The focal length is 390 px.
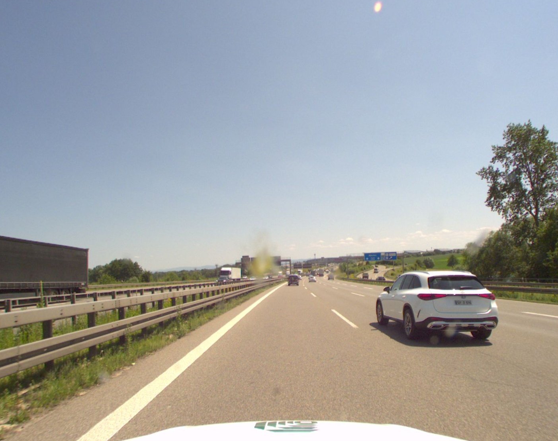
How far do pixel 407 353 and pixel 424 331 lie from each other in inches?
33.5

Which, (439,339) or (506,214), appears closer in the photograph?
(439,339)

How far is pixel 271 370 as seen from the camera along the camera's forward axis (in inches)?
240

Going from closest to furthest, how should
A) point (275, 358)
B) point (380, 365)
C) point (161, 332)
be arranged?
1. point (380, 365)
2. point (275, 358)
3. point (161, 332)

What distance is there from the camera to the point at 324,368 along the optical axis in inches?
243

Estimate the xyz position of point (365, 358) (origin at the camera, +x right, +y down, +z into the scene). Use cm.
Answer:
(161, 254, 687)

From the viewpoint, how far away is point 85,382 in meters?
5.16

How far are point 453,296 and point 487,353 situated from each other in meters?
1.34

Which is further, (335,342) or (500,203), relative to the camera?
(500,203)

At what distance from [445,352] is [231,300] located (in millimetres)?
16764

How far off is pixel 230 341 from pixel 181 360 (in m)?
2.24

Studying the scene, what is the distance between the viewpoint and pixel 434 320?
24.2 feet

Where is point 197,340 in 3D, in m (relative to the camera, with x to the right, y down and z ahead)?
(-2.02, 2.94, 9.30)

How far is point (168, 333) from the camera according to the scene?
10238mm

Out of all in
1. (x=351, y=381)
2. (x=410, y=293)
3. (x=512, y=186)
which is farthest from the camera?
(x=512, y=186)

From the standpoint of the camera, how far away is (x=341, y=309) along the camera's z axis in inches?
702

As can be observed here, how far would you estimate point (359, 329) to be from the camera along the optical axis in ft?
35.3

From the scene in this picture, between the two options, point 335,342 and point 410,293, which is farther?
point 410,293

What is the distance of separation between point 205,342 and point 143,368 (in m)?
2.56

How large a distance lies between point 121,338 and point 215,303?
10995 millimetres

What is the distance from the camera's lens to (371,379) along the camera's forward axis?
5396mm

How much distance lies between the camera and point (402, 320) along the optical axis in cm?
950

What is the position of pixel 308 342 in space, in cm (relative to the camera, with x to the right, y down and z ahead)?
(69, 282, 867)
